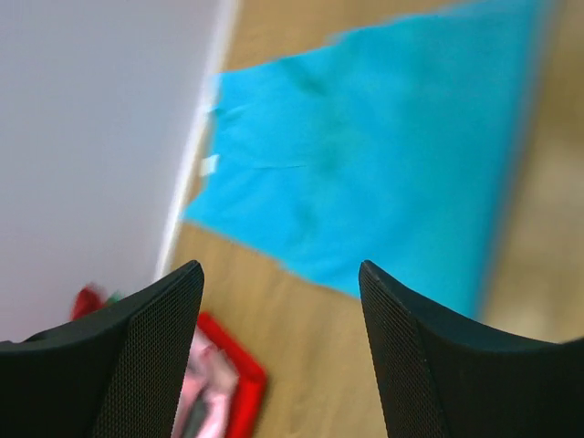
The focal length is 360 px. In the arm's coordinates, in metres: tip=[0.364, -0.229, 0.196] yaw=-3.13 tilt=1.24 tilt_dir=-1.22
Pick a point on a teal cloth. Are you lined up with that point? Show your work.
Teal cloth: pixel (370, 146)
Where the gripper would land, going straight down: (445, 283)
Gap right in the image ≈ -0.056 m
Gap up in the image ≈ 0.128 m
Image right, in the arm's axes = (cos(yaw), sin(yaw)) = (cos(-3.13), sin(-3.13)) = (-1.000, -0.012)
Image up, in the arm's axes = (-sin(yaw), cos(yaw)) = (0.012, -1.000)
Move = gap right · image right + gap up · image up = -0.056 · (-1.000, -0.012) + 0.128 · (0.012, -1.000) = (0.058, -0.127) m
Goal = tip + move = (0.364, -0.229) + (0.058, -0.127) = (0.422, -0.356) m
Distance to move = √(0.058² + (-0.127)²) = 0.140 m
Lined up (within 0.02 m)? 0.140 ≥ 0.02, so no
